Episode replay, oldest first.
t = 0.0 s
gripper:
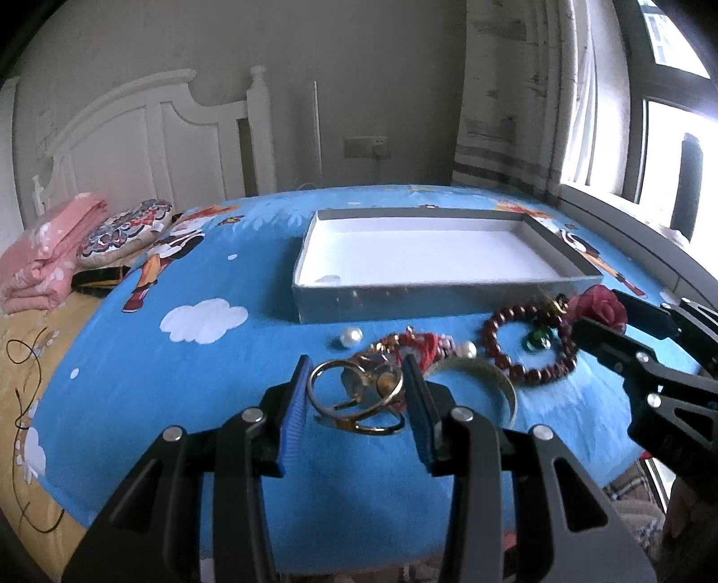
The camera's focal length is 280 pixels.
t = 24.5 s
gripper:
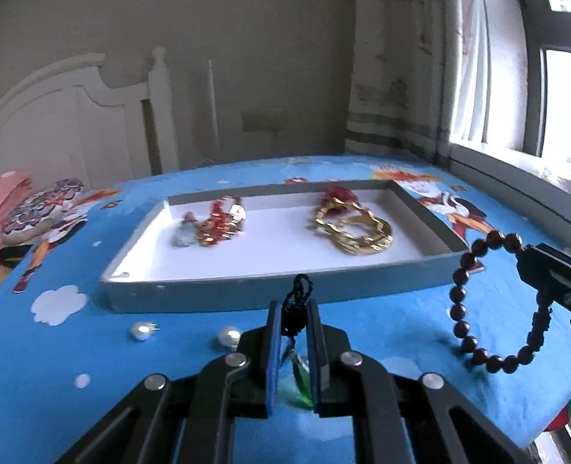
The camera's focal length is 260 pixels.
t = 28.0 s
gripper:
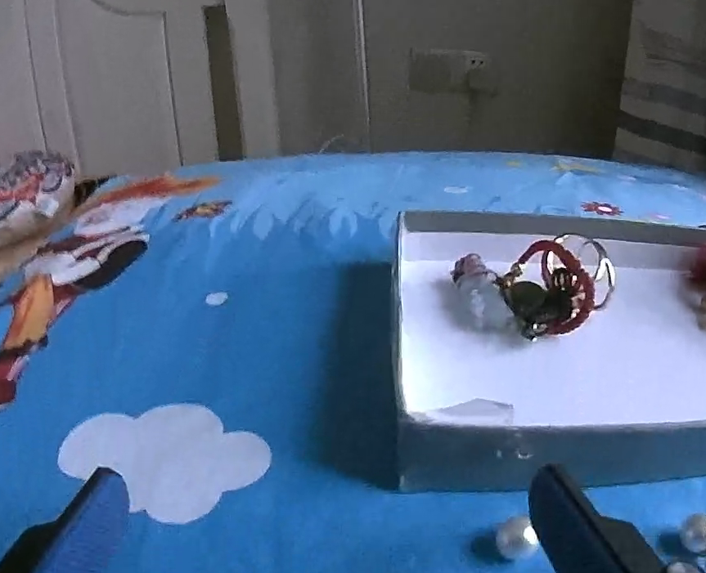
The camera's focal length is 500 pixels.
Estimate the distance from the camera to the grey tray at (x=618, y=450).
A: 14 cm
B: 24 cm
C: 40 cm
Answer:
A
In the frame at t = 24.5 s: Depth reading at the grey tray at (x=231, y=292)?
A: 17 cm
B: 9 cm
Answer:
A
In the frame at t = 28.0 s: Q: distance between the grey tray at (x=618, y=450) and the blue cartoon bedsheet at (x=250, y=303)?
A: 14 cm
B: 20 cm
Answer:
B
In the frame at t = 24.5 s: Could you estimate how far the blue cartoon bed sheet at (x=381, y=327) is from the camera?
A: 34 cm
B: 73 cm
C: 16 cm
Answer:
C
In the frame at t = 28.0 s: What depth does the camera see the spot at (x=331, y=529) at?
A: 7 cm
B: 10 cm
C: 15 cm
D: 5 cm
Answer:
C
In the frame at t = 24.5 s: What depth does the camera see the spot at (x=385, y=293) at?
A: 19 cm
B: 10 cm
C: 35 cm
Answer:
A
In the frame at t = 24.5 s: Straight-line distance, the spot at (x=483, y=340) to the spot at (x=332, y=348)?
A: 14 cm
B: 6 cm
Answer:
A
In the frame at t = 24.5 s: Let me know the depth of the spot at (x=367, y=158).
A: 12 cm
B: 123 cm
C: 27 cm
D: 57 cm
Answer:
D
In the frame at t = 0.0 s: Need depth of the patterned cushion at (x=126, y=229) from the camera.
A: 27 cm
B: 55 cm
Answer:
B
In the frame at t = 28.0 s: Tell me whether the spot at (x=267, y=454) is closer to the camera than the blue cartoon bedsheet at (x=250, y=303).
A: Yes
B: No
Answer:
A
